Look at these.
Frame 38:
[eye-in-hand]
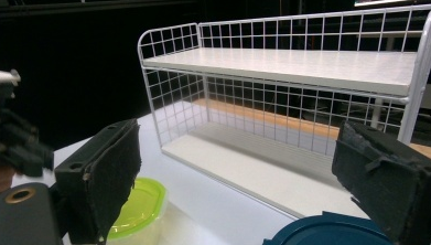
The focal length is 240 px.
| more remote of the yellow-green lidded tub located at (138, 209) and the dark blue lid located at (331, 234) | The yellow-green lidded tub |
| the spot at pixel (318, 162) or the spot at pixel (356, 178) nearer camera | The spot at pixel (356, 178) |
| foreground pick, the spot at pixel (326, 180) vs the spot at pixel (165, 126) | The spot at pixel (326, 180) |
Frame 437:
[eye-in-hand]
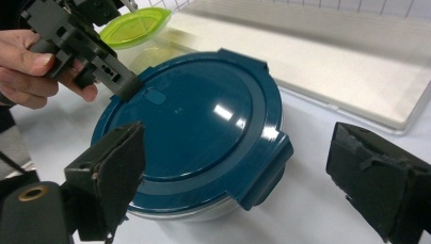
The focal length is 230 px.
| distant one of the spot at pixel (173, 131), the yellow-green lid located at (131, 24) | The yellow-green lid located at (131, 24) |
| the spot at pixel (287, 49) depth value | 283 mm |
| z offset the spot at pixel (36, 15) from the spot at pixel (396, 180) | 137 mm |
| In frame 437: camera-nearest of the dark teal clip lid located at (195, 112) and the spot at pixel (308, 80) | The dark teal clip lid located at (195, 112) |
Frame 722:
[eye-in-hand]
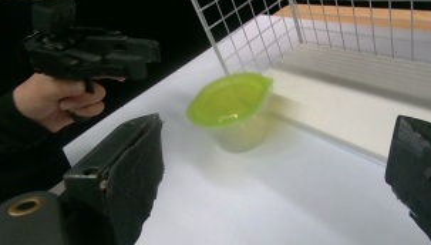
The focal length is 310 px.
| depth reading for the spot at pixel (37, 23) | 329 mm |
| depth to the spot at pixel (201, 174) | 389 mm |
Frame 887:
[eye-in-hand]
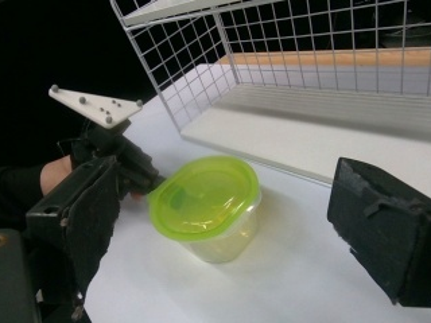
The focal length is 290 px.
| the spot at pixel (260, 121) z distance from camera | 419 mm |
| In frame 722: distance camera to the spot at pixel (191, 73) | 617 mm |
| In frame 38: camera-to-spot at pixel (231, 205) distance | 360 mm |
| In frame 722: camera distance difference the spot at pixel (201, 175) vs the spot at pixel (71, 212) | 319 mm |
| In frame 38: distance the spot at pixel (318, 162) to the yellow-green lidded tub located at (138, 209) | 300 mm |
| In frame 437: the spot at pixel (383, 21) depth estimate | 275 mm |
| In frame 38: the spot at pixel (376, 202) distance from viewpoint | 74 mm |
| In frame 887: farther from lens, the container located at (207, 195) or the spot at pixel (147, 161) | The spot at pixel (147, 161) |
